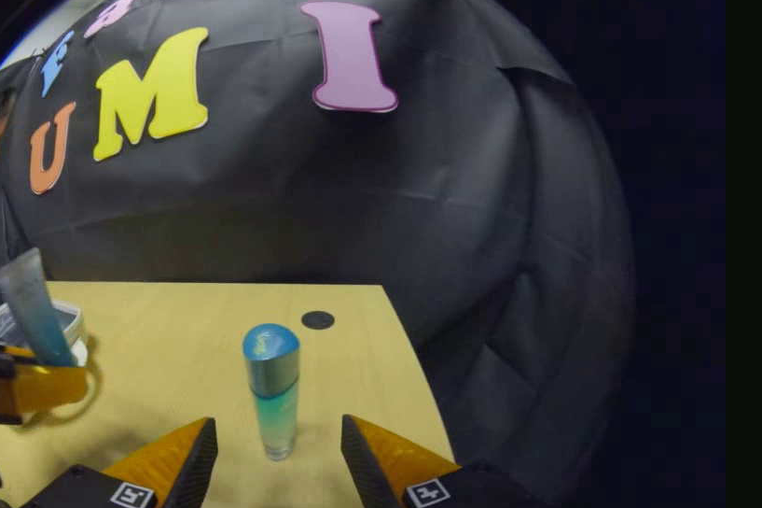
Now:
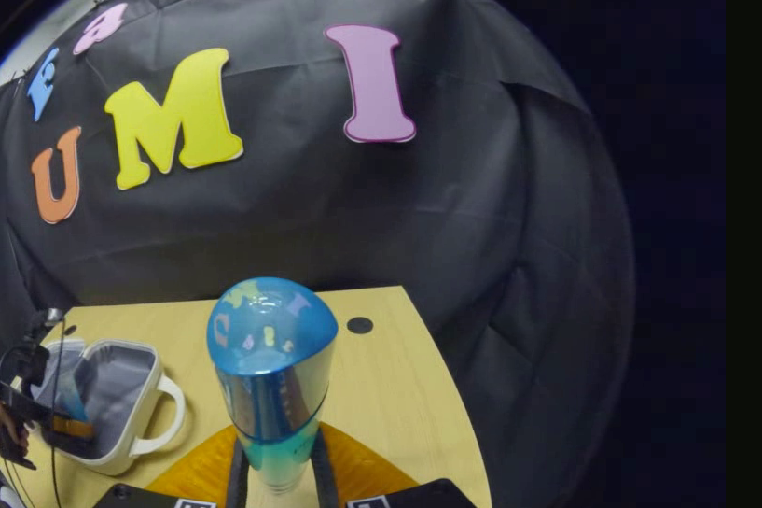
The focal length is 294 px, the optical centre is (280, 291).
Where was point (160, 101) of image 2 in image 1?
[142, 76]
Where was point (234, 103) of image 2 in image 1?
[205, 75]
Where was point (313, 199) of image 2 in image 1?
[277, 171]
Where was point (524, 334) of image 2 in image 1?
[525, 354]
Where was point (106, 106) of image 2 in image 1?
[97, 82]
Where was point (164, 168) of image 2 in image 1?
[134, 139]
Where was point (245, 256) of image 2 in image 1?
[204, 235]
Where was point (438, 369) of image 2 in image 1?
[404, 377]
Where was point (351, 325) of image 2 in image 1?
[306, 319]
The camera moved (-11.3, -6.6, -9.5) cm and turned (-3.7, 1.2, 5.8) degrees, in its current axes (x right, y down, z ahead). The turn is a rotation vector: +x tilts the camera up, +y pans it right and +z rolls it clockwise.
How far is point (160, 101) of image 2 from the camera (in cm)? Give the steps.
Match in image 1: (142, 76)
Lens distortion: too large to triangulate
Estimated depth ≈ 50.5 cm
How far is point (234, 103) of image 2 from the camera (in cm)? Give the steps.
Match in image 1: (205, 75)
Lens distortion: too large to triangulate
Estimated depth ≈ 48.9 cm
